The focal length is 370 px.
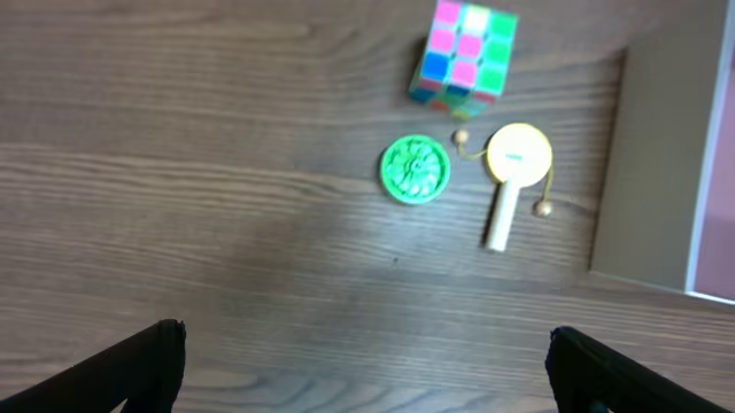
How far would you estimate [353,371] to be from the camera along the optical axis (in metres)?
0.294

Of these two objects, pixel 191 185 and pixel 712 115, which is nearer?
pixel 712 115

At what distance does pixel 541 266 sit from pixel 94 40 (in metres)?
0.407

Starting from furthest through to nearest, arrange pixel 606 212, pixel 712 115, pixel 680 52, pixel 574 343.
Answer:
pixel 606 212 → pixel 680 52 → pixel 712 115 → pixel 574 343

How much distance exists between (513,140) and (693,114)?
108mm

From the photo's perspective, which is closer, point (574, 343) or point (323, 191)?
point (574, 343)

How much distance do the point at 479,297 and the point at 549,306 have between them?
57mm

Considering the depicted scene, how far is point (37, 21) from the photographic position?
11.87 inches

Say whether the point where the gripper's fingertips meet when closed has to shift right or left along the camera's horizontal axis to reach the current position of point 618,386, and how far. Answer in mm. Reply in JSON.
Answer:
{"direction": "right", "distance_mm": 48}

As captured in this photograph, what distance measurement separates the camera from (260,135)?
0.300 metres

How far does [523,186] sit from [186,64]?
0.287 m

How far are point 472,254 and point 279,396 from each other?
0.623 feet

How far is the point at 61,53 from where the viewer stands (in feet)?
0.987

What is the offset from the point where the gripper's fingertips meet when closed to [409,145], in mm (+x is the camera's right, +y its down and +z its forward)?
(31, -81, 185)

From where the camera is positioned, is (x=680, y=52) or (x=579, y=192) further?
(x=579, y=192)

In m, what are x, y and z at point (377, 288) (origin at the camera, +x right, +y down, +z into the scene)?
(0.006, 0.064, 0.297)

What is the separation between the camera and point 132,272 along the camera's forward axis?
29.5 centimetres

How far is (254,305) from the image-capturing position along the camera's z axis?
11.60 inches

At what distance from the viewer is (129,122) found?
0.982 ft

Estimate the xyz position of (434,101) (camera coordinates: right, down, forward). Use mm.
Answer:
(50, -82, 287)

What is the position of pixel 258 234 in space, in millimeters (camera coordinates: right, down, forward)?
(-88, 21, 297)

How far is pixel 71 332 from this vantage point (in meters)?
0.292

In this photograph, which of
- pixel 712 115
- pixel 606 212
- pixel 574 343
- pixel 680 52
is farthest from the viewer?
pixel 606 212

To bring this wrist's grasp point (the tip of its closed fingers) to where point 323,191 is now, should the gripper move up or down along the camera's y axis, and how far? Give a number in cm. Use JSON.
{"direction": "up", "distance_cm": 4.8}

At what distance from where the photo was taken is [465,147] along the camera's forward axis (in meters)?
0.302

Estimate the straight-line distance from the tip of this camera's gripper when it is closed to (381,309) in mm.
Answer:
206

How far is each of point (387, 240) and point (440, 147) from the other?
0.273 ft
